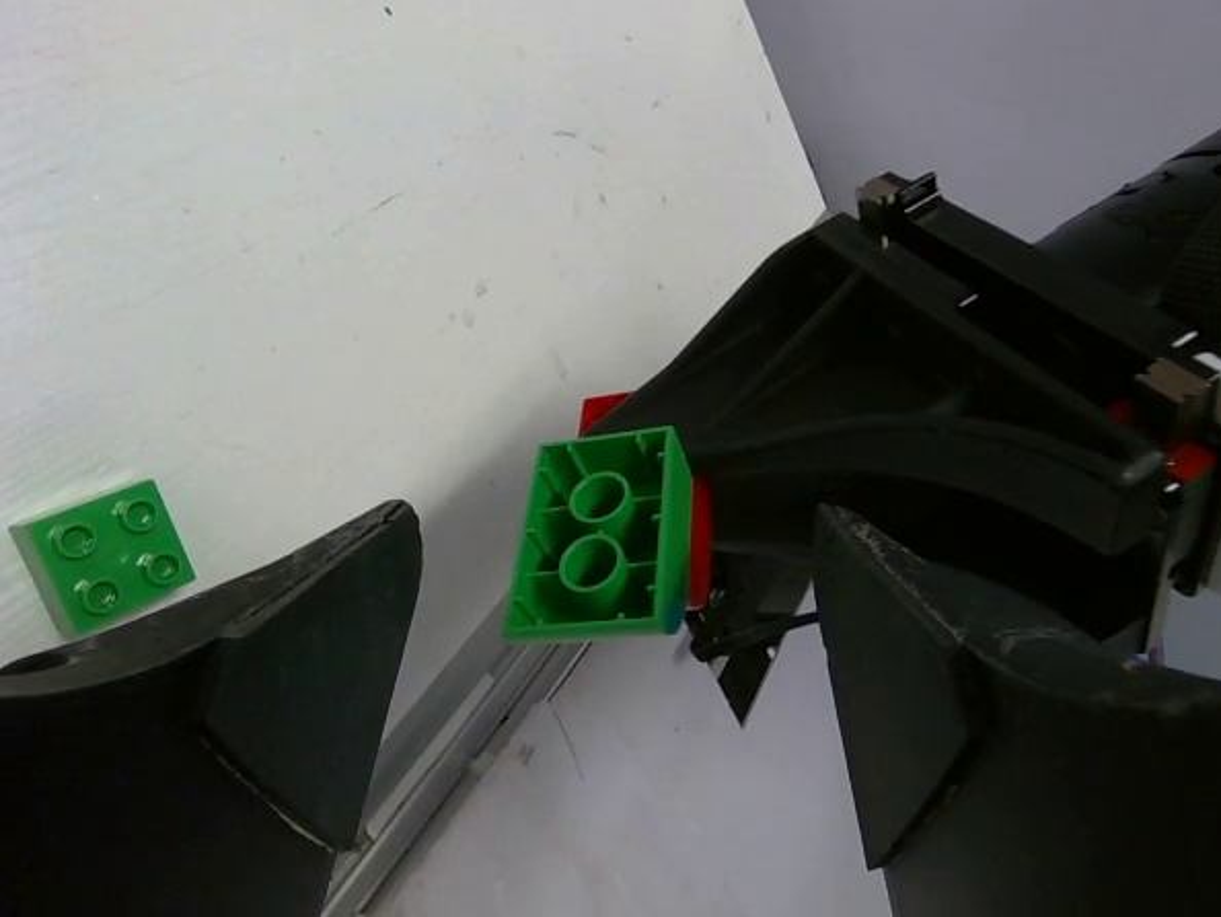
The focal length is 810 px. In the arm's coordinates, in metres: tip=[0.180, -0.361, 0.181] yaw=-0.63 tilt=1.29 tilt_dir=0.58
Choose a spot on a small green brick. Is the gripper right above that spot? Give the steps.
Small green brick: pixel (107, 556)
Where the gripper would land: (517, 531)
Error right in the image ≈ -0.035 m
Error up in the image ≈ -0.002 m
Image right, in the arm's axes = (cos(yaw), sin(yaw)) = (cos(-0.63), sin(-0.63)) = (0.808, -0.589)
Image up, in the arm's axes = (-sin(yaw), cos(yaw)) = (0.589, 0.808)
Move = error right * image right + error up * image up = -0.035 * (0.808, -0.589) + (-0.002) * (0.589, 0.808) = (-0.029, 0.019) m
Goal = tip + move = (0.180, -0.361) + (-0.029, 0.019) = (0.151, -0.342) m
Distance to move = sqrt((-0.029)^2 + 0.019^2) = 0.035 m
Lined up (within 0.02 m)? 0.035 >= 0.02, so no
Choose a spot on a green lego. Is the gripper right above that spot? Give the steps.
Green lego: pixel (605, 541)
Where the gripper would land: (517, 531)
Error right in the image ≈ 0.008 m
Error up in the image ≈ -0.003 m
Image right, in the arm's axes = (cos(yaw), sin(yaw)) = (cos(-0.63), sin(-0.63)) = (0.808, -0.589)
Image up, in the arm's axes = (-sin(yaw), cos(yaw)) = (0.589, 0.808)
Move = error right * image right + error up * image up = 0.008 * (0.808, -0.589) + (-0.003) * (0.589, 0.808) = (0.005, -0.007) m
Goal = tip + move = (0.180, -0.361) + (0.005, -0.007) = (0.185, -0.368) m
Distance to move = sqrt(0.005^2 + (-0.007)^2) = 0.009 m
Lined up (within 0.02 m)? 0.009 < 0.02, so yes
